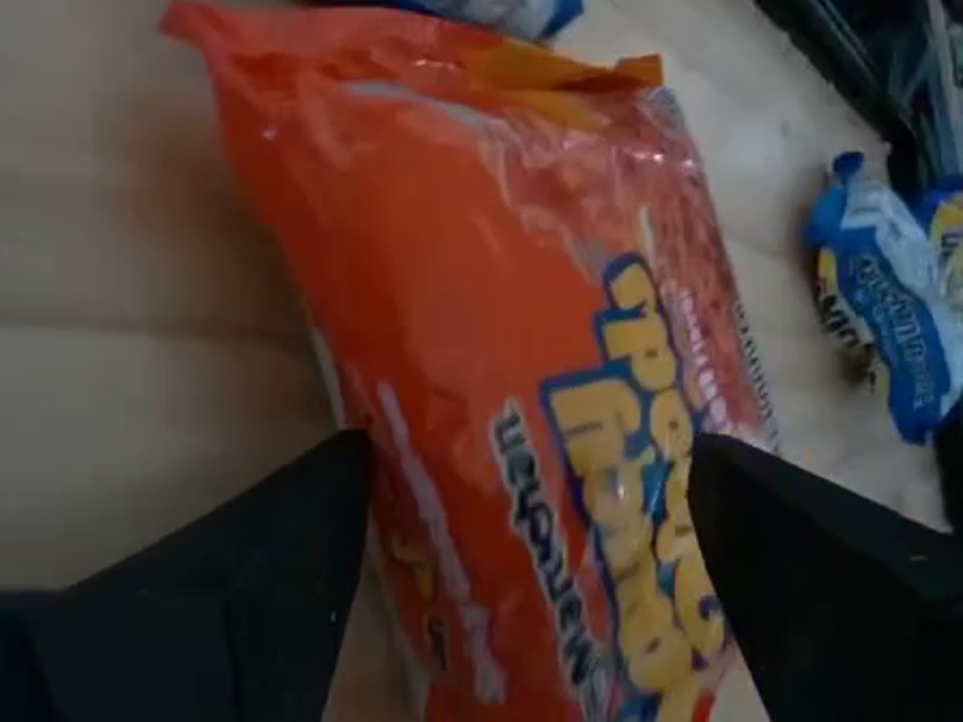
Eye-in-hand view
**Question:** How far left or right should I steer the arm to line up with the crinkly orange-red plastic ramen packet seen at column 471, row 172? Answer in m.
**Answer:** Probably 0.010 m to the left.

